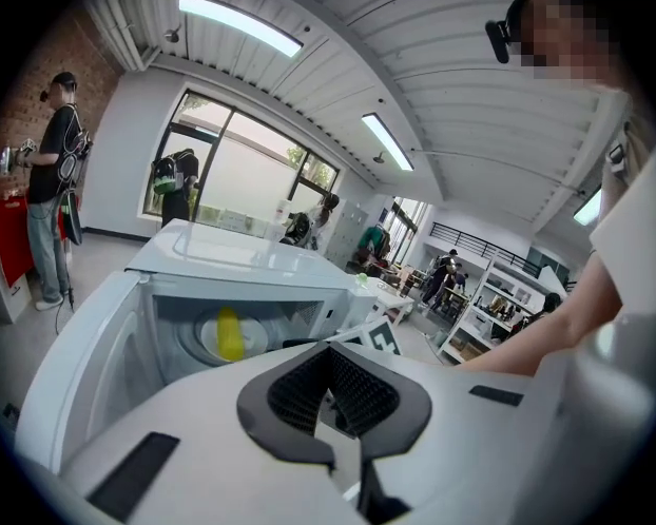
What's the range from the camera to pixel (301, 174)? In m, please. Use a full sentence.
Measured from the camera, pixel (301, 174) is 3.250 m away.
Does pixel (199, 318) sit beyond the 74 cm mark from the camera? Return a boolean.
False
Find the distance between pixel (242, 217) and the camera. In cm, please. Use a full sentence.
The depth of pixel (242, 217) is 247.3 cm.
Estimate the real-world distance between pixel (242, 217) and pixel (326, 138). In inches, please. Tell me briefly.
Straight-line distance, pixel (242, 217) to pixel (326, 138): 91.5 in.
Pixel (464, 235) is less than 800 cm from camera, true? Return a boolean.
True
